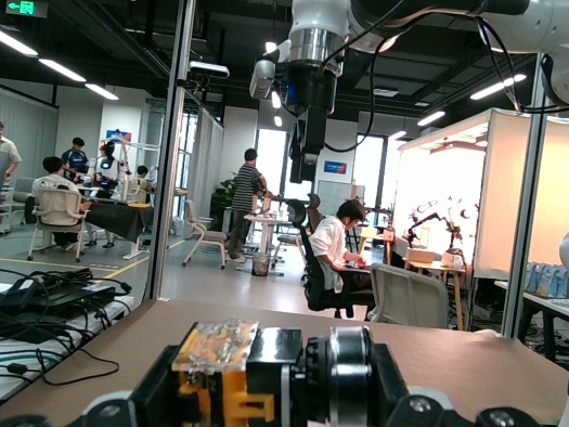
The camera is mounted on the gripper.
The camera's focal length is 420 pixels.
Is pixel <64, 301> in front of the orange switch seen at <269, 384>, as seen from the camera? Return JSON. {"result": false}
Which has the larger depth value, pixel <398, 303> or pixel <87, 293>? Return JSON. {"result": "pixel <398, 303>"}
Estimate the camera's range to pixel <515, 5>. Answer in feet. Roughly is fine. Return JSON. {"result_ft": 2}
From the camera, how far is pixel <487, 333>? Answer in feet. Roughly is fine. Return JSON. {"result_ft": 5}
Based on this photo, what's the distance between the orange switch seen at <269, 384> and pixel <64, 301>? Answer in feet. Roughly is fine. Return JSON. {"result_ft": 4}
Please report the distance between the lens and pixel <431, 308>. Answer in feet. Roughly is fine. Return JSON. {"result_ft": 6}
